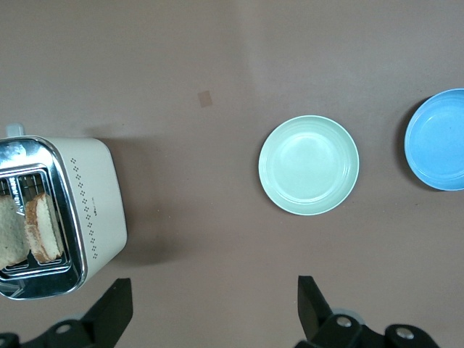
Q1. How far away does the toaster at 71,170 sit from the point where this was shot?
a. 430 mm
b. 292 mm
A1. a

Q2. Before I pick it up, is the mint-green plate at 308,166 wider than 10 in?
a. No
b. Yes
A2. a

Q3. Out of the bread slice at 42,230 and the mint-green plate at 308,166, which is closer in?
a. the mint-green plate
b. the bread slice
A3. b

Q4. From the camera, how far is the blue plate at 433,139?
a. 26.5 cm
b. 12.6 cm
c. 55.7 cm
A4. c

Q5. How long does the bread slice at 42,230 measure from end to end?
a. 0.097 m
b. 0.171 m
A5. a

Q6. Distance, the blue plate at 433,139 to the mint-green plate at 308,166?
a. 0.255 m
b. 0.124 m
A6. a

